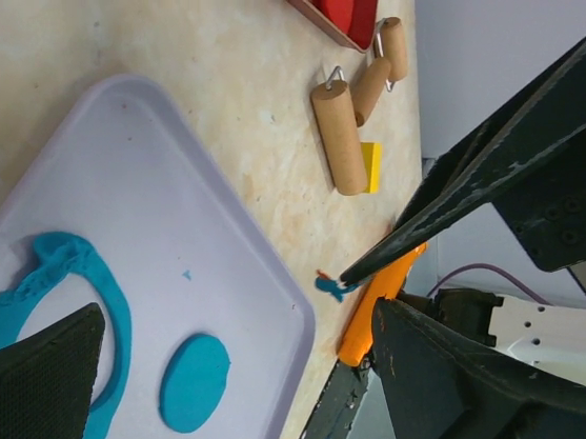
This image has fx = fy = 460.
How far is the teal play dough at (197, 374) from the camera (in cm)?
28.1
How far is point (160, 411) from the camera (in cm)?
27.0
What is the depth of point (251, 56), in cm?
30.1
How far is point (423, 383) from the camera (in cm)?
10.9
